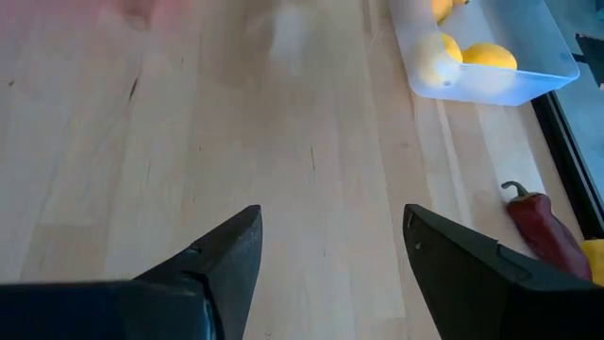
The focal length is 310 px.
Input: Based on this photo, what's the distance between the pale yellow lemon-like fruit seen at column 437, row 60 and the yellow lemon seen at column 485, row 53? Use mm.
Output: 83 millimetres
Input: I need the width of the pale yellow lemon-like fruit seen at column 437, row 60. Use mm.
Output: 47 millimetres
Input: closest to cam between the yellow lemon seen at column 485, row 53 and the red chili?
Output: the red chili
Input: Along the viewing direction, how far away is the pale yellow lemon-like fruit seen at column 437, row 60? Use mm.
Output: 315 millimetres
